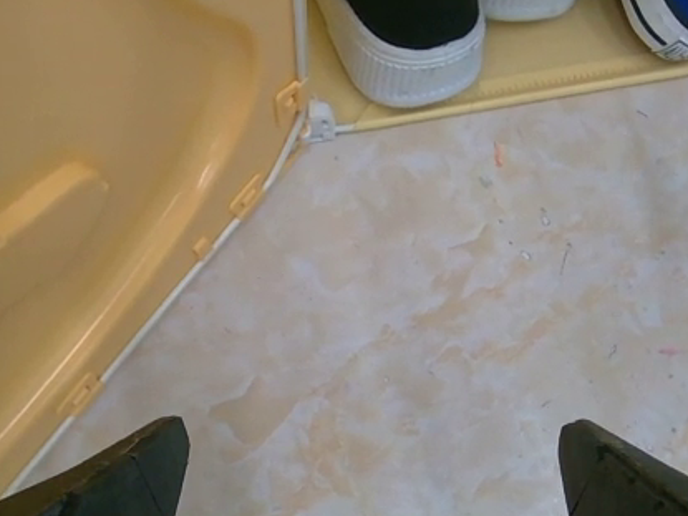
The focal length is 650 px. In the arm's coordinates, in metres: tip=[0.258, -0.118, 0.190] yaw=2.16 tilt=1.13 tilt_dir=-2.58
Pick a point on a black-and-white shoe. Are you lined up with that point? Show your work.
Black-and-white shoe: at (403, 20)
Spot straight below the gripper: (356, 485)
Gap right in the image ≈ 0.020 m
Gap up in the image ≈ 0.212 m
Image right, in the arm's axes = (cos(yaw), sin(yaw)) = (cos(2.16), sin(2.16)) = (-0.556, 0.831)
Image up, in the arm's axes = (-sin(yaw), cos(yaw)) = (-0.831, -0.556)
Move = gap right × image right + gap up × image up = 0.020 × (-0.556, 0.831) + 0.212 × (-0.831, -0.556) = (-0.187, -0.101) m
Goal = tip + move = (0.258, -0.118) + (-0.187, -0.101) = (0.071, -0.219) m
Length of the move = √((-0.187)² + (-0.101)²) = 0.213 m
Lined up (within 0.02 m)? 0.213 ≥ 0.02, so no
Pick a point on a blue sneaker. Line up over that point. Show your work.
Blue sneaker: at (683, 0)
Spot straight below the gripper: (356, 485)
Gap right in the image ≈ 0.169 m
Gap up in the image ≈ 0.246 m
Image right, in the arm's axes = (cos(yaw), sin(yaw)) = (cos(2.16), sin(2.16)) = (-0.556, 0.831)
Image up, in the arm's axes = (-sin(yaw), cos(yaw)) = (-0.831, -0.556)
Move = gap right × image right + gap up × image up = 0.169 × (-0.556, 0.831) + 0.246 × (-0.831, -0.556) = (-0.298, 0.004) m
Goal = tip + move = (0.258, -0.118) + (-0.298, 0.004) = (-0.040, -0.114) m
Length of the move = √((-0.298)² + 0.004²) = 0.298 m
Lined up before moving (within 0.02 m)? 0.298 ≥ 0.02, so no
